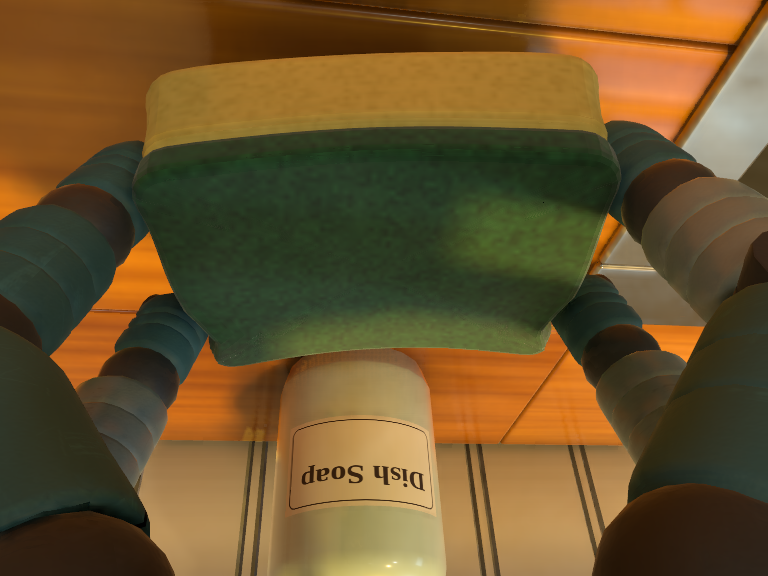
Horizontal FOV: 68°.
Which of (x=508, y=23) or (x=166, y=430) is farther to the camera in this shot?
(x=166, y=430)

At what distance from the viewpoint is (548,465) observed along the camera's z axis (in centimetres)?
34.8

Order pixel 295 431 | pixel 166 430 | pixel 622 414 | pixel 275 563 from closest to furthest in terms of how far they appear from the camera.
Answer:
pixel 622 414
pixel 275 563
pixel 295 431
pixel 166 430

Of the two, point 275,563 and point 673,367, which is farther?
point 275,563

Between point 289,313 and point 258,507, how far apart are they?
0.220 m

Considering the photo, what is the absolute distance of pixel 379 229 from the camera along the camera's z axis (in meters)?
0.111

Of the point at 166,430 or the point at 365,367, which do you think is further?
the point at 166,430

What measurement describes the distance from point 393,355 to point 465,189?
6.24 inches

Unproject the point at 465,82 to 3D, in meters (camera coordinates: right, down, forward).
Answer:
(0.015, -0.038, 0.107)

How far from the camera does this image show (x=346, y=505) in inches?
8.13

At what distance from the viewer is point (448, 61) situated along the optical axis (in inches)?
4.38

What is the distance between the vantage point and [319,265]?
118 mm

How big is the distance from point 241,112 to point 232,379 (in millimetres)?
191

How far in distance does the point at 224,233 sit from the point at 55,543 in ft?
0.228

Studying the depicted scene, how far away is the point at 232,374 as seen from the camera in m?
0.269

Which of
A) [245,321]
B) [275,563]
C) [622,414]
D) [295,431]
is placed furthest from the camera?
[295,431]

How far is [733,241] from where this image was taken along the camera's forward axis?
78mm

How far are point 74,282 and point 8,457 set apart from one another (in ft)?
0.130

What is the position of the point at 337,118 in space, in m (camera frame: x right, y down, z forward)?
(-0.008, -0.030, 0.102)

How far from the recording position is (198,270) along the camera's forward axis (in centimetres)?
11.4

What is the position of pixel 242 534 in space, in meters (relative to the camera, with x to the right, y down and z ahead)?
(-0.075, 0.131, 0.305)

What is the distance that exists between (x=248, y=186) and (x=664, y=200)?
0.068 meters

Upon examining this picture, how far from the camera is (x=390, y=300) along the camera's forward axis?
0.130 m
